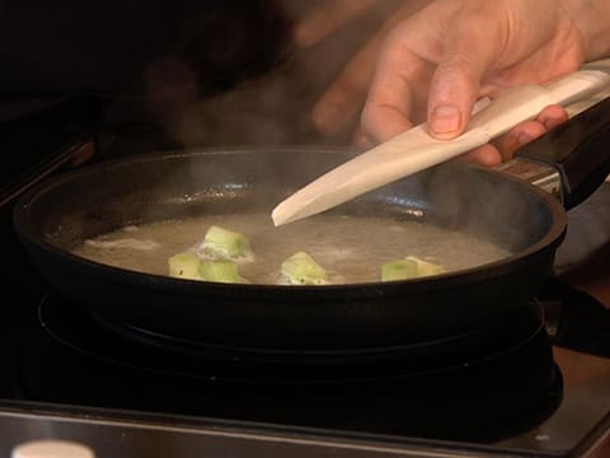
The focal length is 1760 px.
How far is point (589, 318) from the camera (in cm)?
91.7
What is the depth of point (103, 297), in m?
0.836
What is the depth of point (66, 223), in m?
0.995
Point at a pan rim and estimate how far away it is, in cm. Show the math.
Position in the image: (284, 290)
Opposite edges: (13, 218), (558, 244)
Span in pixels = sqrt((558 - 13)**2 + (244 - 218)**2) = 546 px
Actual span ~ 26.5 cm
Depth = focal length * actual span / span in pixels = 1760 * 26.5 / 546 = 85.4 cm
